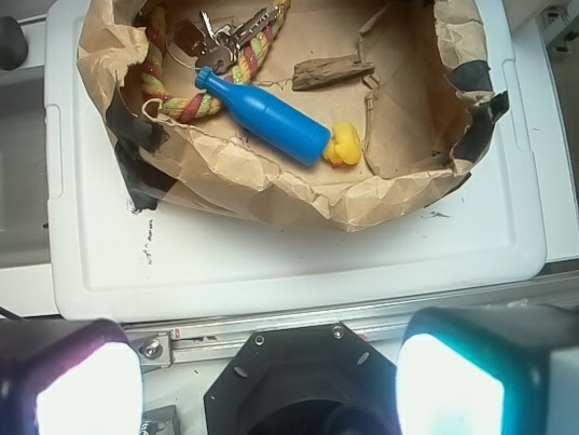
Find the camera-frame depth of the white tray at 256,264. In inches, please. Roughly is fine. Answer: 11 in
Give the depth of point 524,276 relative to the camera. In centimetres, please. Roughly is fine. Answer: 30 cm
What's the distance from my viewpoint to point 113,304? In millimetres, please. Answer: 277 mm
